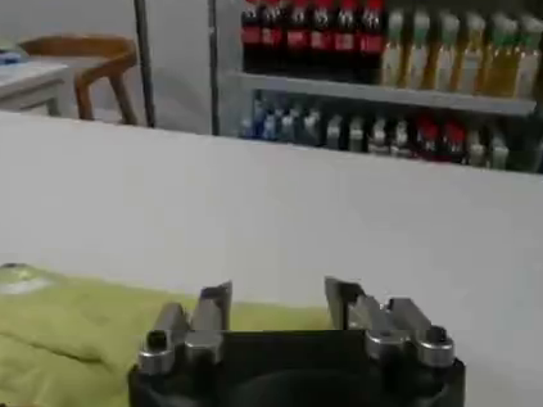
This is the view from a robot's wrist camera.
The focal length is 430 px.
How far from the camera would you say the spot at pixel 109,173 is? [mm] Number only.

543

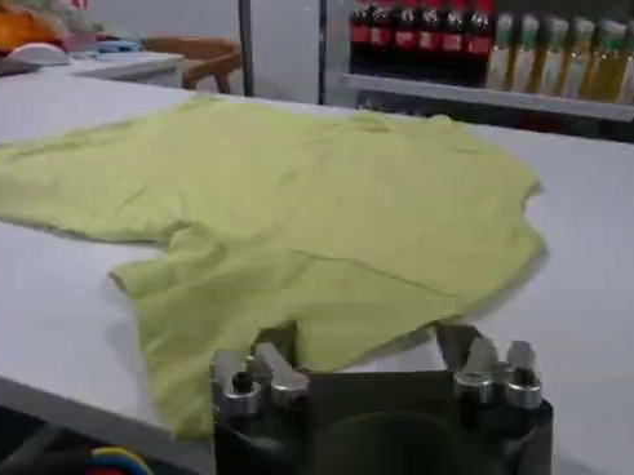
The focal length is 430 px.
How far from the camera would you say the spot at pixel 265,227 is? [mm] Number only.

310

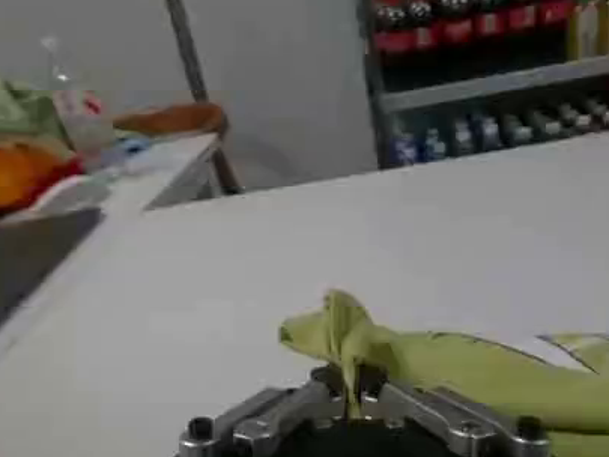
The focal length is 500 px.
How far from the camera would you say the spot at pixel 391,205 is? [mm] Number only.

499

